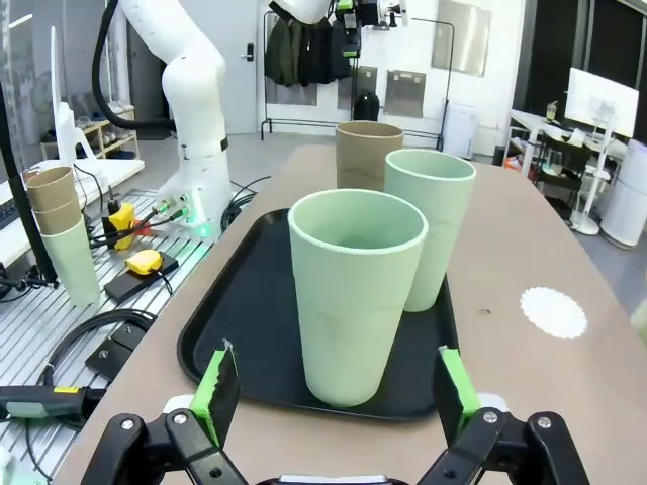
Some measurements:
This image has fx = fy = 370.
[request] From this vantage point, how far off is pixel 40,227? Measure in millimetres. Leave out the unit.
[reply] 466
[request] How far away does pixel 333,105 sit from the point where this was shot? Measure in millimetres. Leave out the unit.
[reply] 3920
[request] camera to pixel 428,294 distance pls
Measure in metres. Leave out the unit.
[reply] 0.37
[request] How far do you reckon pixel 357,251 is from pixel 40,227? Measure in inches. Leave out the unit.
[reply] 22
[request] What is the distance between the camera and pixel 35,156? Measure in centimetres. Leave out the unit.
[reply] 222
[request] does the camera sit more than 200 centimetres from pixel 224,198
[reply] no
